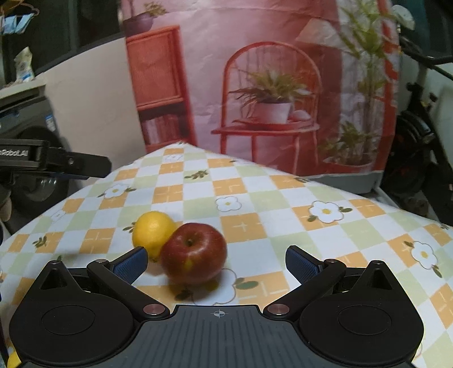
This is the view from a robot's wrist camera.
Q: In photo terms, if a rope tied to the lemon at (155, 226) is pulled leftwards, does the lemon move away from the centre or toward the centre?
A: away from the centre
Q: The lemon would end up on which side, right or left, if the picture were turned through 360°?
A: left
